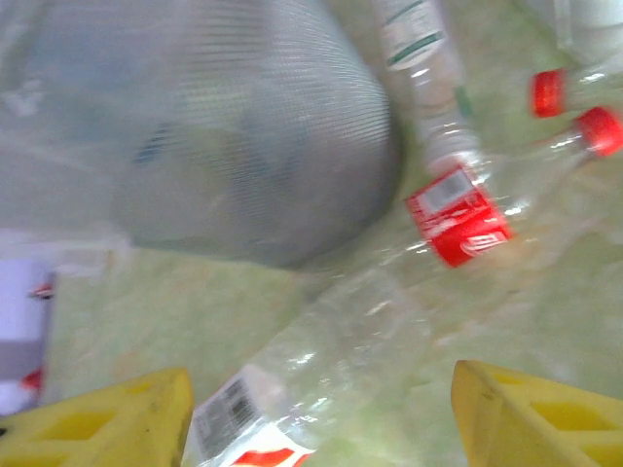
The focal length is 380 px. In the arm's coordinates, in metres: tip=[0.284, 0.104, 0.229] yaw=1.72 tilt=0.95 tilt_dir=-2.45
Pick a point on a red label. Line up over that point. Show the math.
Red label: at (455, 216)
Spot straight below the gripper: (505, 367)
Gap right in the picture ~ -0.001 m
Gap up in the picture ~ 0.089 m
Picture right, in the arm's axes = (cos(yaw), sin(yaw)) = (cos(1.72), sin(1.72)) = (-0.149, 0.989)
Picture up, in the arm's axes = (-sin(yaw), cos(yaw)) = (-0.989, -0.149)
Move = gap right * picture right + gap up * picture up = -0.001 * (-0.149, 0.989) + 0.089 * (-0.989, -0.149) = (-0.088, -0.014) m
Target = tip + move = (0.284, 0.104) + (-0.088, -0.014) = (0.196, 0.090) m
Length of the move = sqrt((-0.088)**2 + (-0.014)**2) = 0.089 m
Lined up already (within 0.02 m)? 0.089 >= 0.02, so no
